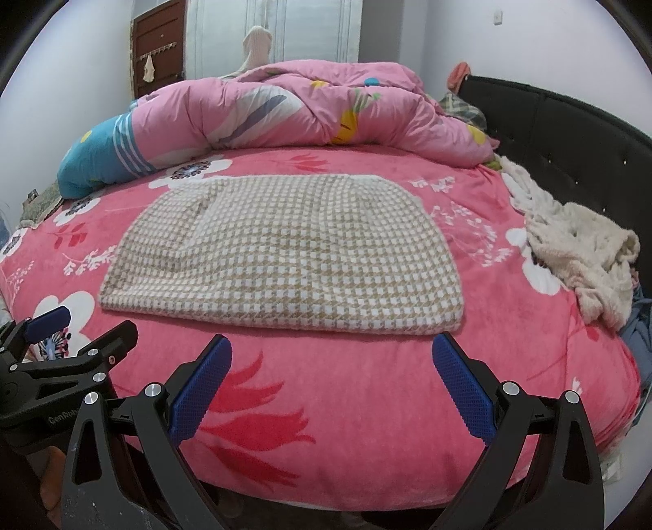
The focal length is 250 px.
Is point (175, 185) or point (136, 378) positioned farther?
point (175, 185)

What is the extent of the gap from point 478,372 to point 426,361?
161mm

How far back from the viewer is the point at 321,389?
199 millimetres

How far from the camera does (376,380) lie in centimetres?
20.8

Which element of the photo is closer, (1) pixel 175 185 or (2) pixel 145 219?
(2) pixel 145 219

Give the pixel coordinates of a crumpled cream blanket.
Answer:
(578, 253)

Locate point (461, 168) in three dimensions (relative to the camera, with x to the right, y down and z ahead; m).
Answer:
(0.403, -0.315, 0.673)

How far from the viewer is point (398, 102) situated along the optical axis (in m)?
0.626

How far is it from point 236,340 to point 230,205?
7.63 inches

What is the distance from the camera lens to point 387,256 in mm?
291

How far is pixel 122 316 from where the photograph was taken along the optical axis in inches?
8.88

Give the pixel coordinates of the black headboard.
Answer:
[571,135]

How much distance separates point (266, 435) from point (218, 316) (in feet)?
0.409

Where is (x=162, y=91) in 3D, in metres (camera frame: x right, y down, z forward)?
(-0.582, -0.605, 0.542)

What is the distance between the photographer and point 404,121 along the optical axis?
0.655m

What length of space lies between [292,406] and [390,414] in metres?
0.083

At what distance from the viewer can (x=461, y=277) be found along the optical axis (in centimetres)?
31.0

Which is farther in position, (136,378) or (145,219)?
(145,219)

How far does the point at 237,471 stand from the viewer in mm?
136
